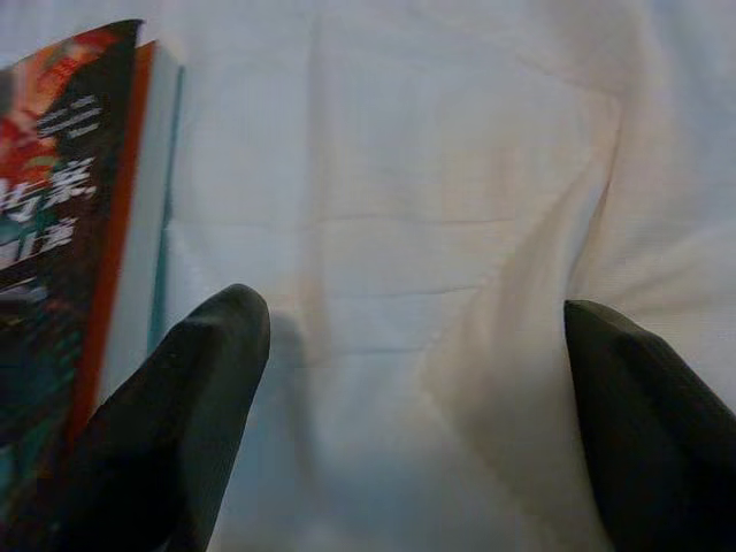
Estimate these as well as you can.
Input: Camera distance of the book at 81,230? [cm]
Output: 13
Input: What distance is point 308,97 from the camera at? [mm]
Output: 146
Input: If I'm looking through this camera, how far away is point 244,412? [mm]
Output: 84
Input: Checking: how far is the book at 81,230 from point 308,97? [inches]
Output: 3
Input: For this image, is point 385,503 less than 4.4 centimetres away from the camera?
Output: no
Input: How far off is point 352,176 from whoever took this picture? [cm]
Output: 13
